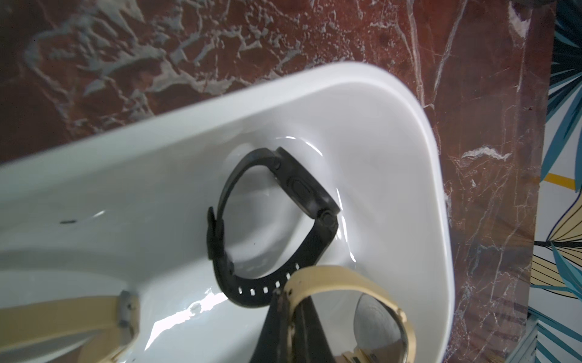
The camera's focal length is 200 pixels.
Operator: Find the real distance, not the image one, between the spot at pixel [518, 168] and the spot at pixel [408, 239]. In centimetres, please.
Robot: 32.4 centimetres
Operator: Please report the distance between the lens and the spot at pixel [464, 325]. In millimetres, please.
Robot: 279 millimetres
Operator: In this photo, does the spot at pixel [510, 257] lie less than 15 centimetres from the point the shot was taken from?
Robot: No
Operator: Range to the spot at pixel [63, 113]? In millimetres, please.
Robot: 82 millimetres
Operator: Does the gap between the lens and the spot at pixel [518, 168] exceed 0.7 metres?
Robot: No
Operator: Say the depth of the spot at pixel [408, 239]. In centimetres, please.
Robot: 11.9 centimetres
